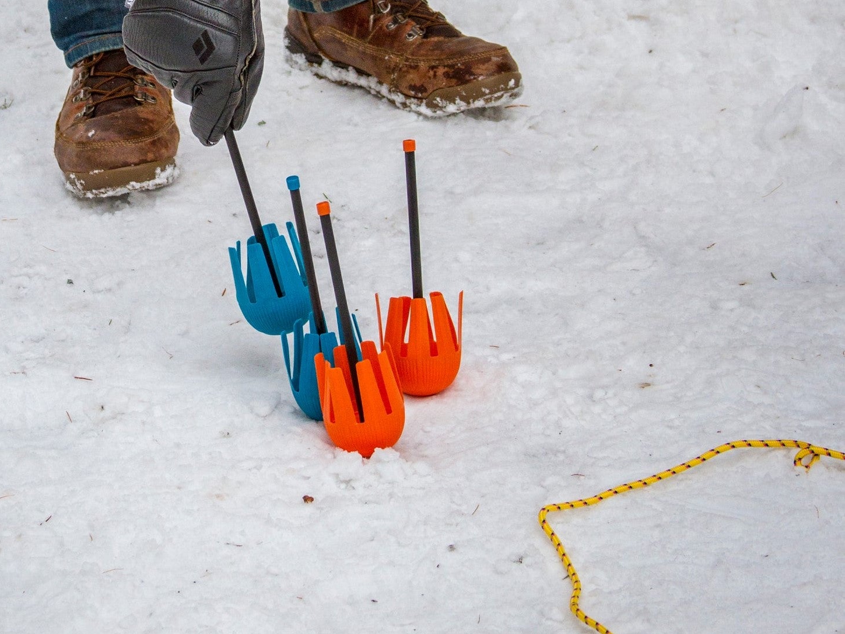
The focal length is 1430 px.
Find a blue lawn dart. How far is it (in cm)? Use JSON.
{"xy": [311, 323], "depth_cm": 144.4}
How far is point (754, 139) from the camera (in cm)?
190.0
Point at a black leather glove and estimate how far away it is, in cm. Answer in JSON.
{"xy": [204, 19], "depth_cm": 140.3}
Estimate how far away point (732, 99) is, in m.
1.98
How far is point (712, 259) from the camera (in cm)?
167.9
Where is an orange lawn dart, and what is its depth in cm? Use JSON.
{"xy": [356, 378], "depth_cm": 134.5}
